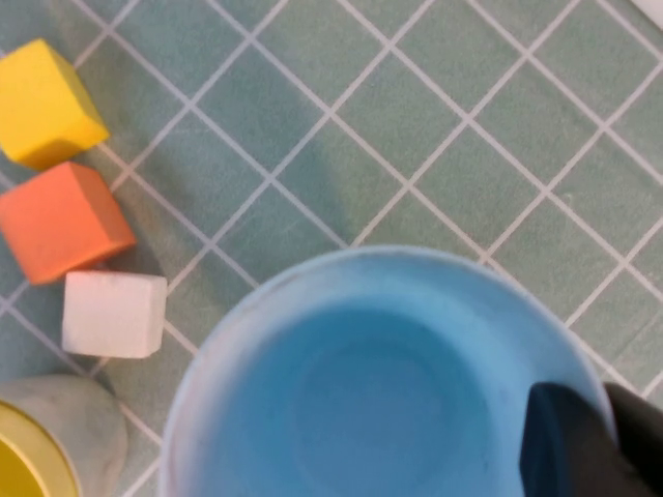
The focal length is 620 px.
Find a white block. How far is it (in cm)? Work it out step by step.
Pixel: (112, 314)
Edges: (64, 312), (164, 318)
Size in pixels = sqrt((164 - 64)^2 + (318 - 312)^2) = 100 px
Real size ≈ 4.0 cm
Distance = focal length * real size / size in pixels = 620 * 4.0 / 100 = 24.8 cm
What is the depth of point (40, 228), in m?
0.240
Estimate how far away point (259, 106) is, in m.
0.278
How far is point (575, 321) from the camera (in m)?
0.281
